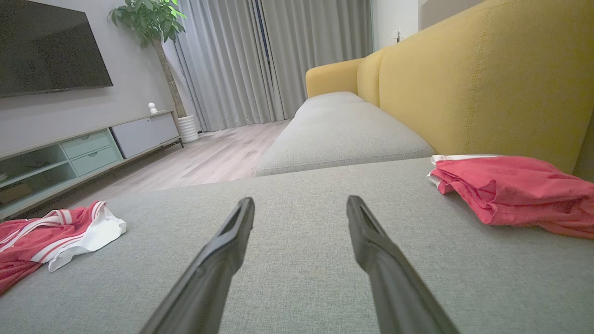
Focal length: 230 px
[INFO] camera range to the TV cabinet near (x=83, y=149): 1.83 metres.
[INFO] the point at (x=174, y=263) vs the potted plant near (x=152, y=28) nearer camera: The point at (x=174, y=263).
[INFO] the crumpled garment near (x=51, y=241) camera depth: 0.35 metres.
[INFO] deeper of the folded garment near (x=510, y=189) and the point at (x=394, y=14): The point at (x=394, y=14).
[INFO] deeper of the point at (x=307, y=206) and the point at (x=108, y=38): The point at (x=108, y=38).
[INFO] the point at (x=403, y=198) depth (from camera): 0.33 metres.
